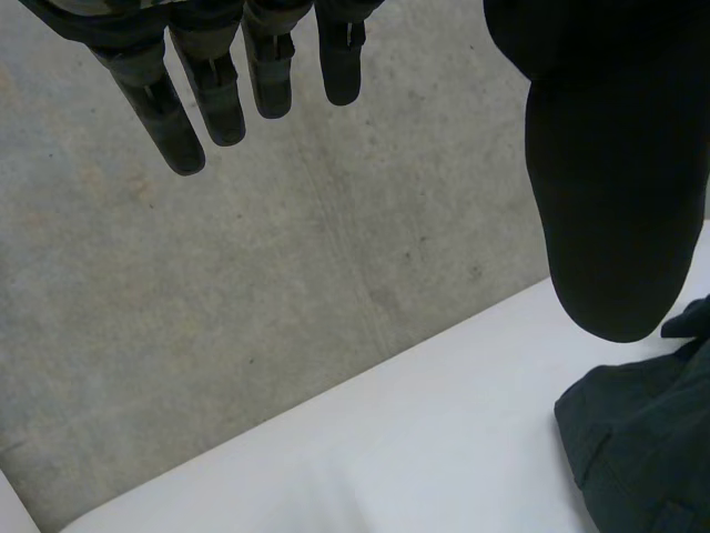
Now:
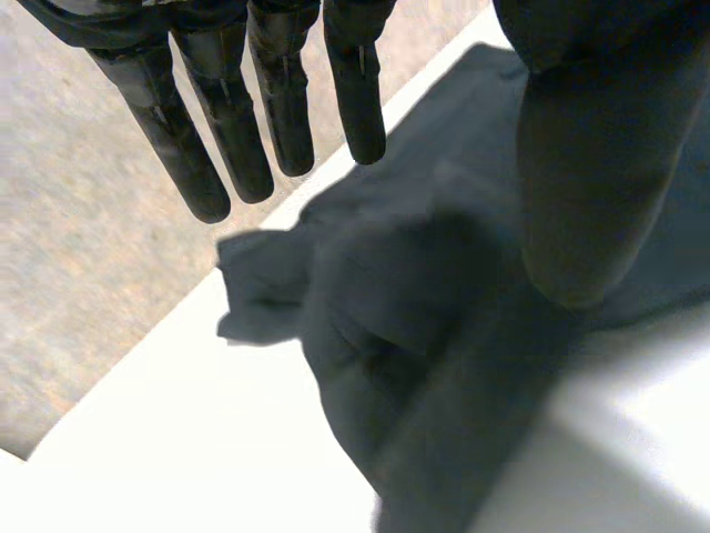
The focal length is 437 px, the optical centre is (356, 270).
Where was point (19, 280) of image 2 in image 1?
[125, 364]
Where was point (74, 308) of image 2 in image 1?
[157, 403]
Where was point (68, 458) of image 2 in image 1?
out of view
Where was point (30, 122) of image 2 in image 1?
[197, 239]
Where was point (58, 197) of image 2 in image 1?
[190, 303]
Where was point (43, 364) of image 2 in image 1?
[107, 447]
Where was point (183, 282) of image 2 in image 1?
[258, 410]
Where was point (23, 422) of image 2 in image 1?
[63, 498]
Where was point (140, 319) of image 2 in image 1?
[207, 432]
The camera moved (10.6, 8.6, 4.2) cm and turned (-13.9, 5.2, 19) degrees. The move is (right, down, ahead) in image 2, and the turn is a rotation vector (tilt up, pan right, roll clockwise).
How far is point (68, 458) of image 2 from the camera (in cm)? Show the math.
In image 1: out of view, so can't triangulate
Depth by eye ≈ 55.2 cm
